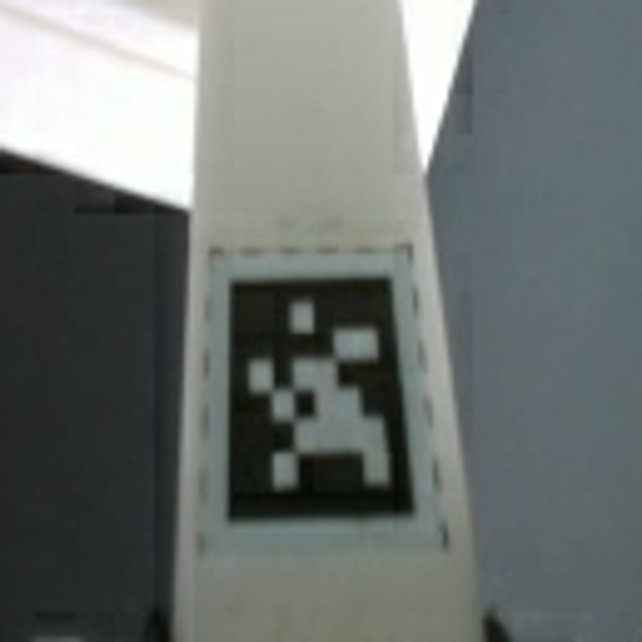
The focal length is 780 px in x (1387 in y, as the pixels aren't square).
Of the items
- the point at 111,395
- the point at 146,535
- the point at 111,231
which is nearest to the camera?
the point at 111,231

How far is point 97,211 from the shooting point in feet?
0.73

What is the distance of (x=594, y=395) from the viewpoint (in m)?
0.27

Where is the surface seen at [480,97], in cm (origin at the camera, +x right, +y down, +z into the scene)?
(4.4, -3.5, 21.7)

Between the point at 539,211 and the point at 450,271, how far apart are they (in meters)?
0.03

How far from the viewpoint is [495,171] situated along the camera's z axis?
0.23m

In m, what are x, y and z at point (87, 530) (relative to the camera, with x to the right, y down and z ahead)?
(-0.083, 0.042, 0.277)

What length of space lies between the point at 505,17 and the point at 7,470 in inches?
7.04

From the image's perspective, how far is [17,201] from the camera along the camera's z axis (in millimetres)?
219

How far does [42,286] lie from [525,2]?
0.14 meters

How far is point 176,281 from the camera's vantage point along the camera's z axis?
235 mm

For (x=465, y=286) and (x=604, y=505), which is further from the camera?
(x=604, y=505)

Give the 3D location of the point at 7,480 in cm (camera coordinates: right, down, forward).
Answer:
(-10.7, 3.1, 26.4)

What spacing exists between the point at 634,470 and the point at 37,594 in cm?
21.7

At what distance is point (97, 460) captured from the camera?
26.3 cm

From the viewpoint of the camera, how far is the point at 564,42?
0.696 ft

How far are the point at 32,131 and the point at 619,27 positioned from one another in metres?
0.15

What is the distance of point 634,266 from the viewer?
0.805ft

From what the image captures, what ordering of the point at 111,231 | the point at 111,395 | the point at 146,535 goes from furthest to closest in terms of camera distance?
the point at 146,535 → the point at 111,395 → the point at 111,231

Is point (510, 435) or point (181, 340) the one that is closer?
point (181, 340)

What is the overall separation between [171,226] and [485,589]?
15.1 cm

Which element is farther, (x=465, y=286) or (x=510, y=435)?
(x=510, y=435)

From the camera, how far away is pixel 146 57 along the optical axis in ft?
0.57
